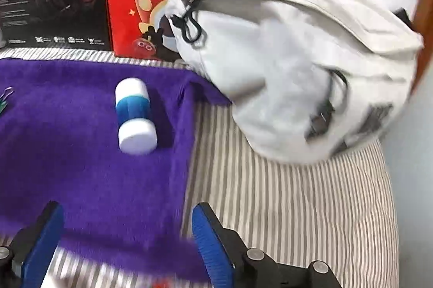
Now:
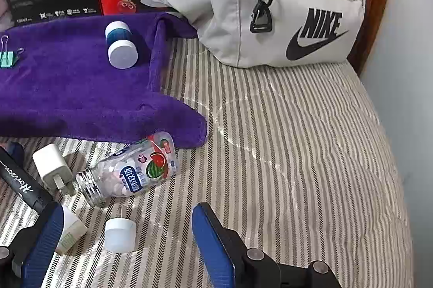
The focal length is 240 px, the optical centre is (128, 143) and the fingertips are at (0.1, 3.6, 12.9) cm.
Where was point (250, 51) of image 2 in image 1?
[294, 153]
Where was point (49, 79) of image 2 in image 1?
[42, 149]
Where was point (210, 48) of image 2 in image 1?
[244, 130]
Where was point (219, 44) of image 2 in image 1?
[258, 135]
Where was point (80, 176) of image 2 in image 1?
out of view
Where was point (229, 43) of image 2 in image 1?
[273, 141]
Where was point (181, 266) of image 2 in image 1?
out of view
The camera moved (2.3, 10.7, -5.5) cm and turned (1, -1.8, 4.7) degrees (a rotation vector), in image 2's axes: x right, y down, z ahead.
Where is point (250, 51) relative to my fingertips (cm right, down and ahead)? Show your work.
Match in image 1: (294, 153)
Lens distortion: too large to triangulate
Estimated depth ≈ 24.3 cm
Right of the camera ≈ 14.5 cm
Down from the camera ≈ -10.9 cm
From the fingertips = (right, down, depth) − fingertips = (14.5, -10.9, 24.3) − (0.1, 3.6, 12.9) = (14.4, -14.5, 11.4) cm
Is that point where the fingertips would close? no
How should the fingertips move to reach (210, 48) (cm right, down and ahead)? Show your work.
Match in image 1: (244, 130)
Lens distortion: too large to triangulate
Estimated depth ≈ 28.5 cm
Right of the camera ≈ 10.7 cm
Down from the camera ≈ -12.6 cm
From the fingertips = (right, down, depth) − fingertips = (10.7, -12.6, 28.5) − (0.1, 3.6, 12.9) = (10.6, -16.2, 15.6) cm
Is that point where the fingertips would close? no
